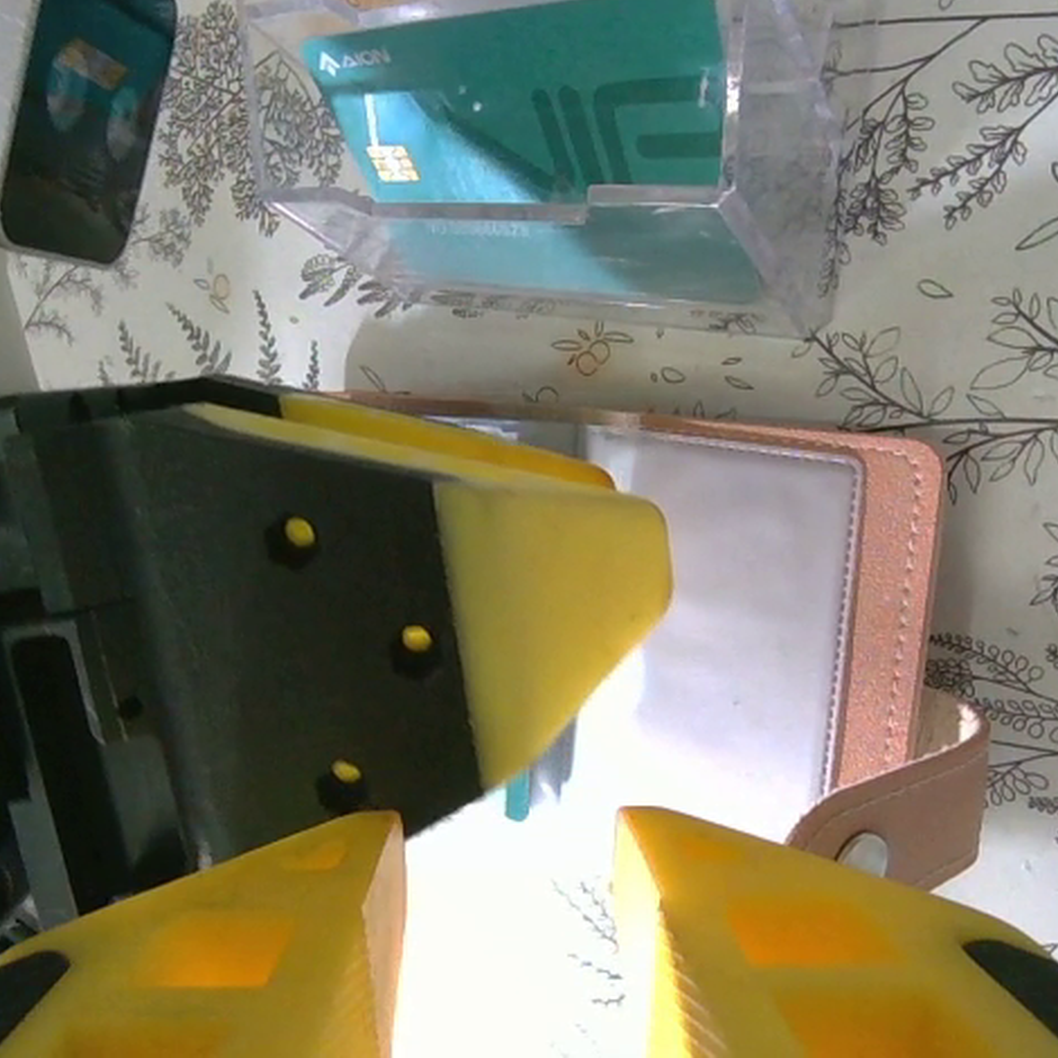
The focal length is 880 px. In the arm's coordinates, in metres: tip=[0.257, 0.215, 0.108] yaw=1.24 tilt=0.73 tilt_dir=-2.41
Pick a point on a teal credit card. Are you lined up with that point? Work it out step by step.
Teal credit card: pixel (541, 102)
Where the gripper would land if it went straight down: (782, 674)
Offset right in the picture: about -0.035 m
Offset up in the picture: about 0.100 m
Picture right, in the arm's axes = (cos(yaw), sin(yaw)) = (cos(1.24), sin(1.24)) = (0.325, 0.946)
Picture up, in the arm's axes = (-sin(yaw), cos(yaw)) = (-0.946, 0.325)
Move = offset right * picture right + offset up * picture up = -0.035 * (0.325, 0.946) + 0.100 * (-0.946, 0.325) = (-0.106, -0.001) m
Goal = tip + move = (0.257, 0.215) + (-0.106, -0.001) = (0.151, 0.214) m
Distance to move = sqrt((-0.106)^2 + (-0.001)^2) = 0.106 m
Lined up (within 0.02 m)? 0.106 >= 0.02, so no
